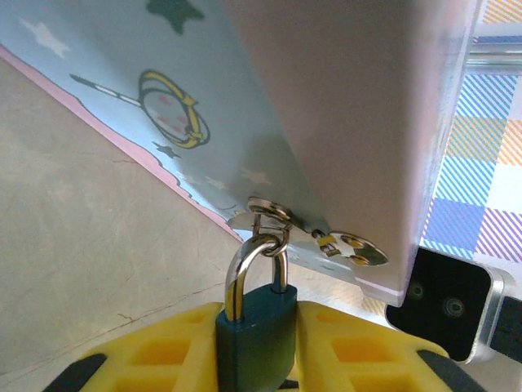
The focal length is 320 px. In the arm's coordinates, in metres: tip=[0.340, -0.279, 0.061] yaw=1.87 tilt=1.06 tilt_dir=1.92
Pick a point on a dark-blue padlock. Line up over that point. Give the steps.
Dark-blue padlock: at (254, 331)
Spot straight below the gripper: (157, 277)
Offset right in the image ≈ -0.013 m (measured in the arm's xy plane; from this camera angle, the point appears right of the landing spot)
Offset up in the image ≈ 0.009 m (measured in the arm's xy plane; from this camera angle, the point appears below the landing spot)
Image right, in the arm's axes = (cos(yaw), sin(yaw)) = (cos(1.87), sin(1.87)) = (-0.295, 0.956)
Image up, in the arm's axes = (-sin(yaw), cos(yaw)) = (-0.956, -0.295)
Move = offset right × image right + offset up × image up = -0.013 × (-0.295, 0.956) + 0.009 × (-0.956, -0.295) = (-0.005, -0.015) m
New position = tip + move = (0.340, -0.279) + (-0.005, -0.015) = (0.335, -0.294) m
Length of the move = √((-0.005)² + (-0.015)²) = 0.016 m
Already lined up (within 0.02 m)? 0.016 < 0.02, so yes
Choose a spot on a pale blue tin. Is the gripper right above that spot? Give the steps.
Pale blue tin: at (351, 122)
Spot straight below the gripper: (157, 277)
Offset right in the image ≈ -0.018 m (measured in the arm's xy plane; from this camera angle, the point appears right of the landing spot)
Offset up in the image ≈ 0.061 m
Image right, in the arm's axes = (cos(yaw), sin(yaw)) = (cos(1.87), sin(1.87)) = (-0.295, 0.956)
Image up, in the arm's axes = (-sin(yaw), cos(yaw)) = (-0.956, -0.295)
Move = offset right × image right + offset up × image up = -0.018 × (-0.295, 0.956) + 0.061 × (-0.956, -0.295) = (-0.053, -0.035) m
New position = tip + move = (0.340, -0.279) + (-0.053, -0.035) = (0.287, -0.314) m
Length of the move = √((-0.053)² + (-0.035)²) = 0.064 m
Lined up (within 0.02 m)? 0.064 ≥ 0.02, so no
